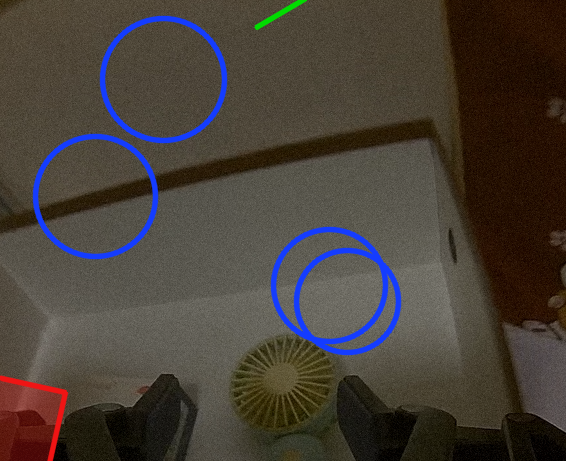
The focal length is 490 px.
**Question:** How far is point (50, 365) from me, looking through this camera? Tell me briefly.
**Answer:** The camera is 37.0 centimetres from point (50, 365).

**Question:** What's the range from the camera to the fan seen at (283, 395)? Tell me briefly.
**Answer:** The depth is 26.0 centimetres.

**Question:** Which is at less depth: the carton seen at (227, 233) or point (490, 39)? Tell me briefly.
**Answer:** The closer one is point (490, 39).

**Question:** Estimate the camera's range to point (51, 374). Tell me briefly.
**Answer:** 36.2 centimetres from the camera.

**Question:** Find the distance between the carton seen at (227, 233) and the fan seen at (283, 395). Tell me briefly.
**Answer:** They're about 11.8 centimetres apart.

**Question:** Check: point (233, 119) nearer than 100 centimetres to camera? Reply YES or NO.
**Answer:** YES.

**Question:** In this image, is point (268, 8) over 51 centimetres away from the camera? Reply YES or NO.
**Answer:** NO.

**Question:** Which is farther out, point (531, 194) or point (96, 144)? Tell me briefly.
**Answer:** That would be point (96, 144).

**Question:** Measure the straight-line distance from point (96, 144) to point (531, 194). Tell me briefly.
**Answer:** It comes to 38.7 centimetres.

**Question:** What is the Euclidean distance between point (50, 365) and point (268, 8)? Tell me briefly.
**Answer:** I get 33.8 centimetres.

